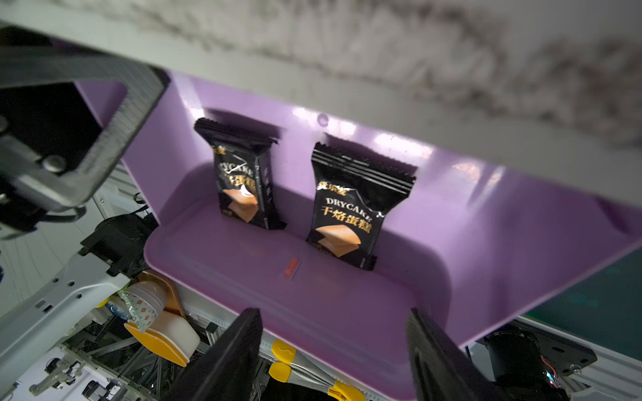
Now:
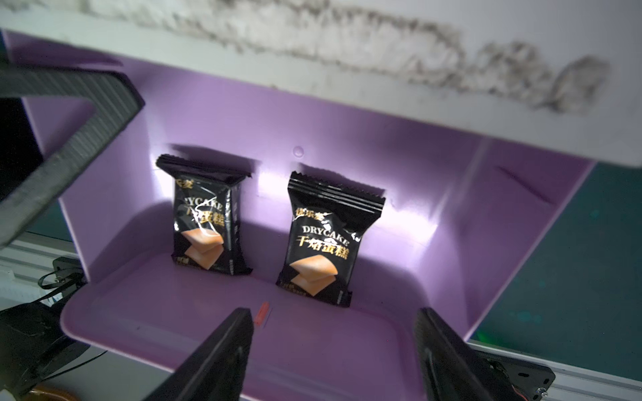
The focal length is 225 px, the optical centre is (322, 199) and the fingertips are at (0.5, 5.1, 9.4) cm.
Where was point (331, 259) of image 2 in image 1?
[354, 230]
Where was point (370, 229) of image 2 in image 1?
[396, 207]
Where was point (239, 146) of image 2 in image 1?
[267, 114]
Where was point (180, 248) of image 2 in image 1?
[224, 202]
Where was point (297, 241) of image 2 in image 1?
[321, 211]
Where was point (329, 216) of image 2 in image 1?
[352, 192]
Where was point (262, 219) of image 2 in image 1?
[291, 183]
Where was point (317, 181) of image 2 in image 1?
[342, 154]
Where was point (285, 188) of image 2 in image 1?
[309, 159]
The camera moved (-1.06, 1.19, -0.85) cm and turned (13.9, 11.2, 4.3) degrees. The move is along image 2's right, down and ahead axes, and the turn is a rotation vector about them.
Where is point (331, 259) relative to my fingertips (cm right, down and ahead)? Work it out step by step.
In image 1: (354, 230)
Lens distortion: small, but non-square pixels can throw off triangulation
Depth by eye ≈ 15.4 cm
Right of the camera ≈ 0.6 cm
Down from the camera ≈ 3.9 cm
From the fingertips = (right, down, depth) - fingertips = (0.6, 3.9, 15.4) - (0.5, 5.1, 9.4) = (0.1, -1.2, 6.0) cm
Would closing now pinch that exact spot? no
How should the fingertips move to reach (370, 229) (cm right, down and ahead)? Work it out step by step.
In image 1: (396, 207)
Lens distortion: small, but non-square pixels can throw off triangulation
Depth by eye ≈ 15.4 cm
Right of the camera ≈ 3.3 cm
Down from the camera ≈ 1.9 cm
From the fingertips = (right, down, depth) - fingertips = (3.3, 1.9, 15.4) - (0.5, 5.1, 9.4) = (2.8, -3.2, 6.0) cm
Would closing now pinch that exact spot? no
